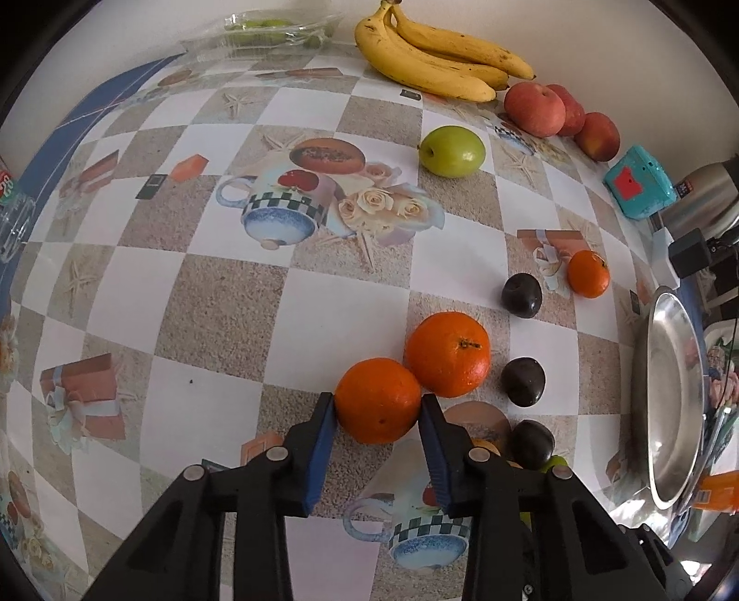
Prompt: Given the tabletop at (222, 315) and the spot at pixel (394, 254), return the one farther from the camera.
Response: The spot at pixel (394, 254)

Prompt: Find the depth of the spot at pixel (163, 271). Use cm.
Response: 13.0 cm

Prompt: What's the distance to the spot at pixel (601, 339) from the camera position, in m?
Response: 0.175 m

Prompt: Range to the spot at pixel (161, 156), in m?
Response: 0.148 m

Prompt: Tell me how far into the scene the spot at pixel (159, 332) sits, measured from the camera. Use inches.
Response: 4.8 in

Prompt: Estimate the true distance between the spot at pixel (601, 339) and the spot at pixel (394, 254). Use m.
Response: 0.180 m

